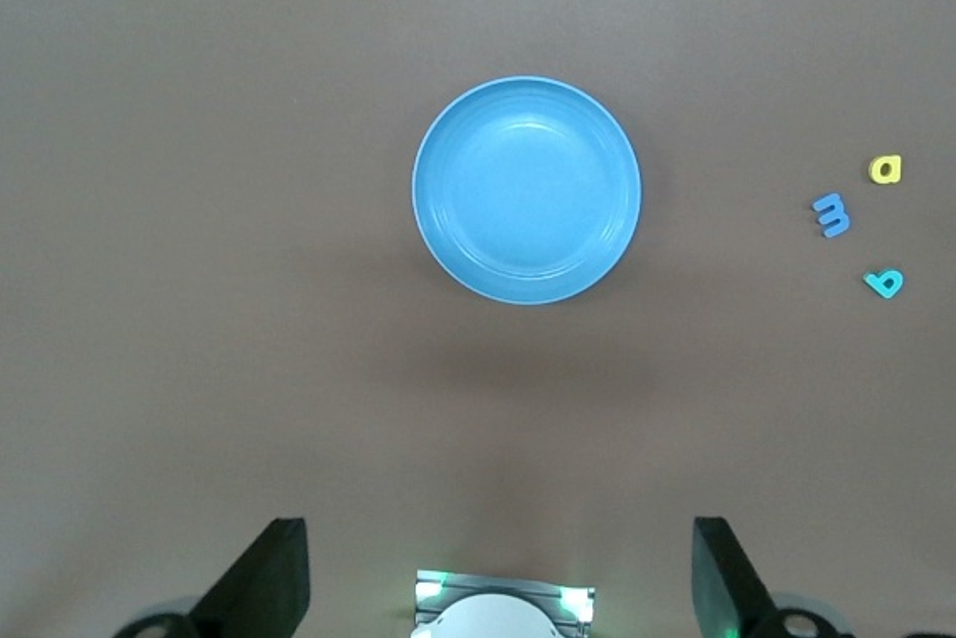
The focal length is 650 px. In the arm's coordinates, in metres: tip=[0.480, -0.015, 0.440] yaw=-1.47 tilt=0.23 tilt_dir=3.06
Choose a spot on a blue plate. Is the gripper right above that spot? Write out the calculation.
Blue plate: at (525, 180)
Spot straight below the gripper: (551, 203)
Error right in the image ≈ -0.022 m
Error up in the image ≈ 0.020 m
Image right, in the arm's axes = (cos(yaw), sin(yaw)) = (cos(-1.47), sin(-1.47)) = (0.101, -0.995)
Image up, in the arm's axes = (-sin(yaw), cos(yaw)) = (0.995, 0.101)
Move = error right × image right + error up × image up = -0.022 × (0.101, -0.995) + 0.020 × (0.995, 0.101) = (0.018, 0.024) m
Goal = tip + move = (0.480, -0.015) + (0.018, 0.024) = (0.498, 0.009) m
Distance to move = √(0.018² + 0.024²) = 0.030 m
Lined up (within 0.02 m)? 0.030 ≥ 0.02, so no
